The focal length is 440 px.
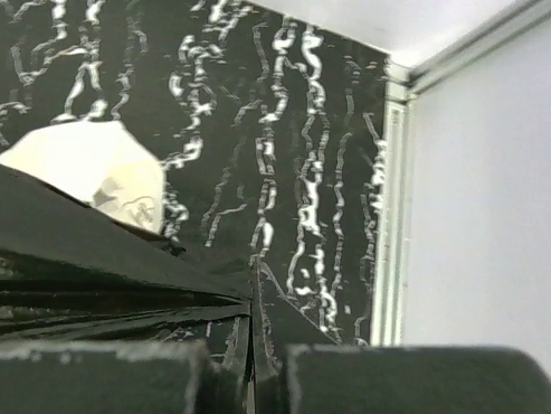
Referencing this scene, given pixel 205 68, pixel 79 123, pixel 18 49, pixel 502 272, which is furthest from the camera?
pixel 205 68

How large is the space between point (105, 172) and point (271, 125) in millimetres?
233

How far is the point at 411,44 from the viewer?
1.958 feet

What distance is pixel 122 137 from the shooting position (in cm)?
35.4

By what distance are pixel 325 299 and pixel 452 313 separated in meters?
0.150

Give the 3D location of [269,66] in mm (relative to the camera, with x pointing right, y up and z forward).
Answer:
(-7, 172, 541)

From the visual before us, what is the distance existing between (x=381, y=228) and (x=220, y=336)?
1.648 feet

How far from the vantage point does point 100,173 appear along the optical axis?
13.66 inches

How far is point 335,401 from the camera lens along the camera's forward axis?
32 millimetres

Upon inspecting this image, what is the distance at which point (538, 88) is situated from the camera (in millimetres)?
474

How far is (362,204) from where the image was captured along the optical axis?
55.9cm

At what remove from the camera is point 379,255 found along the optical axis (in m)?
0.556

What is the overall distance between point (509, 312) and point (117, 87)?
1.552 ft

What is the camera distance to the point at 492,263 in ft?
1.589

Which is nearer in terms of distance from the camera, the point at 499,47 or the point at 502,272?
the point at 502,272

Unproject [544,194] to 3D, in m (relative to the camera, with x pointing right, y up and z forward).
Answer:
(0.268, 0.013, 0.445)

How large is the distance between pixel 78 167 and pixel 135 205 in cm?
5.4

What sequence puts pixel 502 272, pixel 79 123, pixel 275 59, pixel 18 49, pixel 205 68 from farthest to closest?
pixel 275 59, pixel 205 68, pixel 502 272, pixel 18 49, pixel 79 123

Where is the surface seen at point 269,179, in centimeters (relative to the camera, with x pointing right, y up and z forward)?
(-0.7, 3.2, 51.5)

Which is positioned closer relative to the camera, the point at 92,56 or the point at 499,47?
the point at 92,56

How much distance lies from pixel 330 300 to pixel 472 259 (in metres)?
0.170

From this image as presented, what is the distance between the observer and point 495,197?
19.61 inches

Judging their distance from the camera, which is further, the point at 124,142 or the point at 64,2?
the point at 64,2
